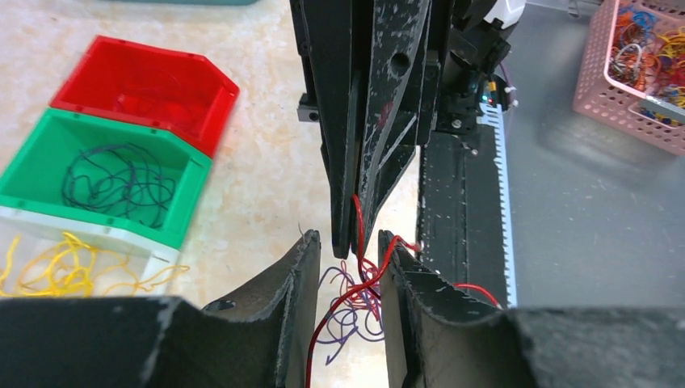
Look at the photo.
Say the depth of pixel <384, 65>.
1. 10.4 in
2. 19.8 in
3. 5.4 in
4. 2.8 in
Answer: 3
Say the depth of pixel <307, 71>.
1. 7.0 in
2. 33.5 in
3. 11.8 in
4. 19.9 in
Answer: 1
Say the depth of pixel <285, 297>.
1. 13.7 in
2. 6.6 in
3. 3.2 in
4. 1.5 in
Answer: 3
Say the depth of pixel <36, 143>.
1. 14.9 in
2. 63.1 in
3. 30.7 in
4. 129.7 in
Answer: 1
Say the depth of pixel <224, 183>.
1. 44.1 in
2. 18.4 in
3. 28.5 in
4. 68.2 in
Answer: 2
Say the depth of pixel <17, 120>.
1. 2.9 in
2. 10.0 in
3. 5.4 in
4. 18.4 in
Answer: 4
